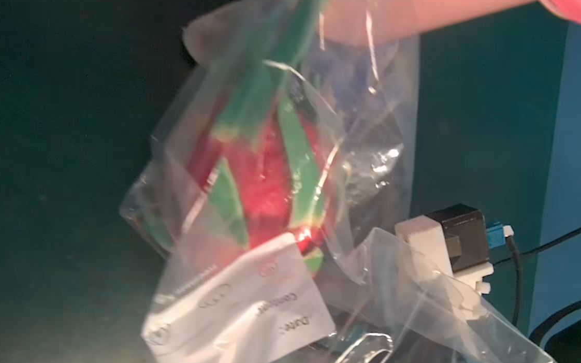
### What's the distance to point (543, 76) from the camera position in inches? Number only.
19.1

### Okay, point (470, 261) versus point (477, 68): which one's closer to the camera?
point (470, 261)

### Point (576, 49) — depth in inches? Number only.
19.9

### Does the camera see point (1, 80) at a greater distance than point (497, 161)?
No.

